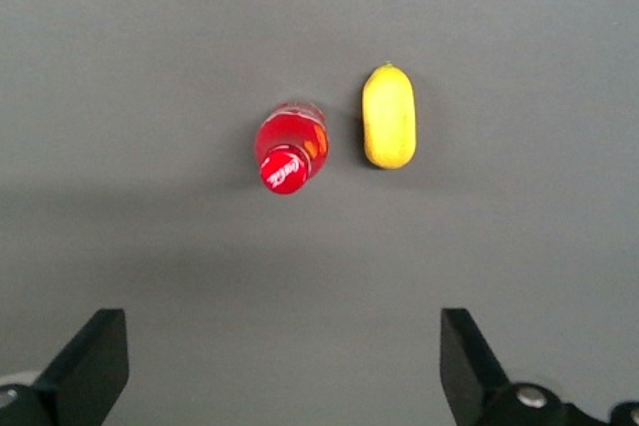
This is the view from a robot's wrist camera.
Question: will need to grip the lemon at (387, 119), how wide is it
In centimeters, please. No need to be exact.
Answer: The real-world width of the lemon at (387, 119) is close to 4 cm.

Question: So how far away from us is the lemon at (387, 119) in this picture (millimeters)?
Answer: From the lens, the lemon at (387, 119) is about 438 mm away.

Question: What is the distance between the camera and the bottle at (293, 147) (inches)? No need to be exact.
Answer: Along the camera's viewing axis, the bottle at (293, 147) is 12 in out.

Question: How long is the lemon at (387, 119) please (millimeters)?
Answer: The overall length of the lemon at (387, 119) works out to 88 mm.

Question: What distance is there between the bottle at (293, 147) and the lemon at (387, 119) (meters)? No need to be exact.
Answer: The 3D distance between the bottle at (293, 147) and the lemon at (387, 119) comes to 0.14 m.

